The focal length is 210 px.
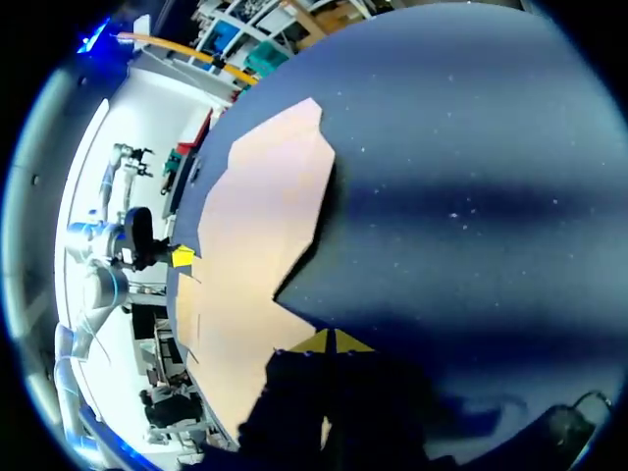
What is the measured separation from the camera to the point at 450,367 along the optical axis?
6.6cm

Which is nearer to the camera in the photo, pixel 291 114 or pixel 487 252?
pixel 487 252

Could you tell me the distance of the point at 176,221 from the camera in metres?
0.583

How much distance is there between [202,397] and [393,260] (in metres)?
0.409

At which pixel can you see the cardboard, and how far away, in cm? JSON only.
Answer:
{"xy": [256, 236], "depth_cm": 17.1}

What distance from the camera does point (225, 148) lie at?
327mm

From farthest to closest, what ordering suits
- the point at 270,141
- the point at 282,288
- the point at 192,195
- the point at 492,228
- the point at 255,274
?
the point at 192,195 → the point at 270,141 → the point at 255,274 → the point at 282,288 → the point at 492,228

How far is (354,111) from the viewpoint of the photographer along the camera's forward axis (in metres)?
0.127

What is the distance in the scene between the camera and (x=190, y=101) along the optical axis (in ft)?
6.637

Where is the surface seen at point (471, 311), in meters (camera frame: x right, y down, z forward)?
(0.059, 0.025, 0.067)

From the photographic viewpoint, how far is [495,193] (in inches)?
2.60

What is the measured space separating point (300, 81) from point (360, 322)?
28.0 centimetres

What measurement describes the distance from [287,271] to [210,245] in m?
0.176

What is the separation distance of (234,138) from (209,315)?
0.299 m

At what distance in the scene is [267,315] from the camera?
0.145 m

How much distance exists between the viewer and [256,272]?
0.162m

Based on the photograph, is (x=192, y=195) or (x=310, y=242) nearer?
(x=310, y=242)

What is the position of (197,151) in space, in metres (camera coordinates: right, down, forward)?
(-0.840, -0.644, 1.008)
